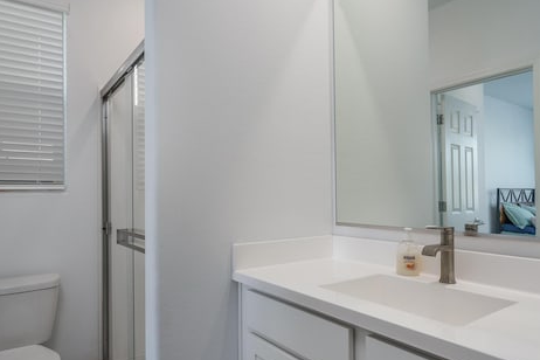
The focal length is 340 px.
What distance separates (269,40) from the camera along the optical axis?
135 cm

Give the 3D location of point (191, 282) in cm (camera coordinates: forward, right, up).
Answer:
(113, -26, -34)

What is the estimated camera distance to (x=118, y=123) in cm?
191

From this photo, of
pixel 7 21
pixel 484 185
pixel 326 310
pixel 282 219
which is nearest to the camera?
pixel 326 310

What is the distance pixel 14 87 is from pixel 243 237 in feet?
5.54

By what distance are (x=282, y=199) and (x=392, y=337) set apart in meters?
0.72

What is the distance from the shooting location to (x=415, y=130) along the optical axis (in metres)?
1.31

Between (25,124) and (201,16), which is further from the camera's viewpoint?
(25,124)

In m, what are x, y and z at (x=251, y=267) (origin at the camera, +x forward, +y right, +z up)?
(1.24, -0.07, -0.32)

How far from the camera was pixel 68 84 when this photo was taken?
6.76 feet

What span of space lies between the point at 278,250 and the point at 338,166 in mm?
467

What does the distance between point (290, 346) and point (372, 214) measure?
0.64m

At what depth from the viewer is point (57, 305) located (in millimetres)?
1967

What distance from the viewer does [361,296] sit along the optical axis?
3.75 feet

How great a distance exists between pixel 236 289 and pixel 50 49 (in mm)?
1857

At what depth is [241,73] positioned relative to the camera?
4.17 feet

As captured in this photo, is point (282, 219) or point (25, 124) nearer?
point (282, 219)

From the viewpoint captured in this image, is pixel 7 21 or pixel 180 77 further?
pixel 7 21

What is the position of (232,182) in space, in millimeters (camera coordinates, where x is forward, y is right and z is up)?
(1235, -140, -11)

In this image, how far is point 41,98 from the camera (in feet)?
6.54

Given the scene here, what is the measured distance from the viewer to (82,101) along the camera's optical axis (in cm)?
210

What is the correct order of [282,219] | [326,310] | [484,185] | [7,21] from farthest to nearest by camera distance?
1. [7,21]
2. [282,219]
3. [484,185]
4. [326,310]

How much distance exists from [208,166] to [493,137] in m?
0.91
